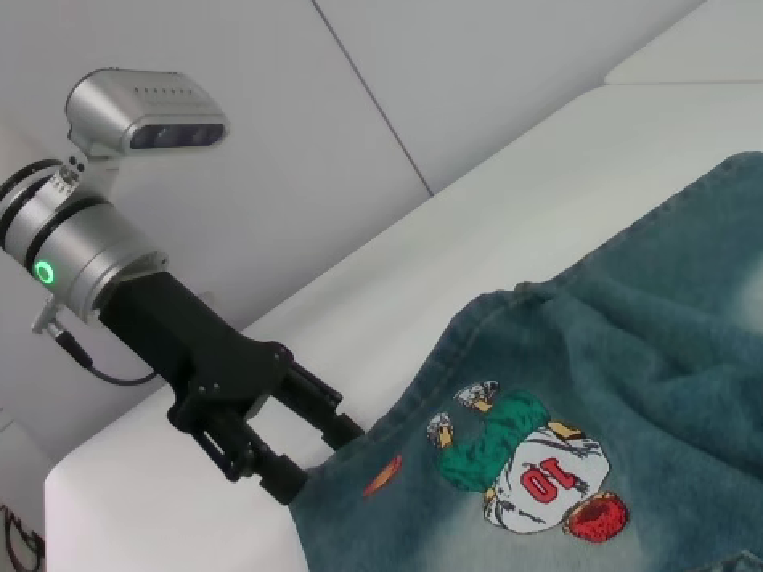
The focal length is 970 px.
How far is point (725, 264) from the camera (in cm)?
52.5
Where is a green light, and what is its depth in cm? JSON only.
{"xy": [42, 269], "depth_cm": 54.1}
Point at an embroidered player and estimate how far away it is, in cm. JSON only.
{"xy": [538, 469], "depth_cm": 44.5}
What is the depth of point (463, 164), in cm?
91.9
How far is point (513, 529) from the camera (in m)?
0.420
